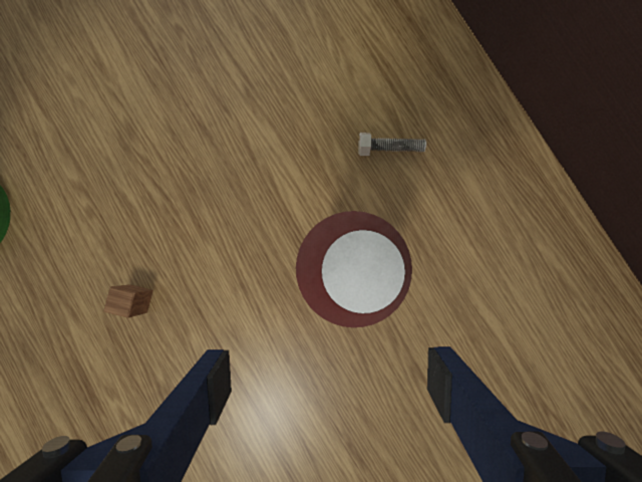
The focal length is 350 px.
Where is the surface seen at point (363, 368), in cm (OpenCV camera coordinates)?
(3.9, 11.6, 31.6)

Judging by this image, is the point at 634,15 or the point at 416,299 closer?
the point at 416,299

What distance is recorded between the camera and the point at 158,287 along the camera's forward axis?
0.327 metres

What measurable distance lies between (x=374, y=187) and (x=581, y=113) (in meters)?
0.538

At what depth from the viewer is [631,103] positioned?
530mm

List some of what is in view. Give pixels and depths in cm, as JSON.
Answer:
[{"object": "bottle", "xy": [353, 269], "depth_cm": 12.6}, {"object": "bolt", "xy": [388, 145], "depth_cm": 31.4}, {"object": "block", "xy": [127, 300], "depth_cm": 29.5}]

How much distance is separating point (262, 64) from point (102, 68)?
0.524ft

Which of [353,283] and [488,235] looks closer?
[353,283]

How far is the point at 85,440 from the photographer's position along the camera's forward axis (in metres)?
0.320

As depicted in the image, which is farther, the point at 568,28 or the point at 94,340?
the point at 568,28

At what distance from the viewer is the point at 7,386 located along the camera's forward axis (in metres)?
0.326

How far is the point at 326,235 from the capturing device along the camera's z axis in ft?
0.545

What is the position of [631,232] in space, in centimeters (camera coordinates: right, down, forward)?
(59.2, -1.6, 65.8)

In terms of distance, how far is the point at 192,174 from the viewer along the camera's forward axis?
1.092 ft

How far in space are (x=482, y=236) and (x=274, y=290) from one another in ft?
0.653

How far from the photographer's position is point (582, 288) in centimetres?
31.3

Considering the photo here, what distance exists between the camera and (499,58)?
2.376ft

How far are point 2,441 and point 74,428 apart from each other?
2.76 inches
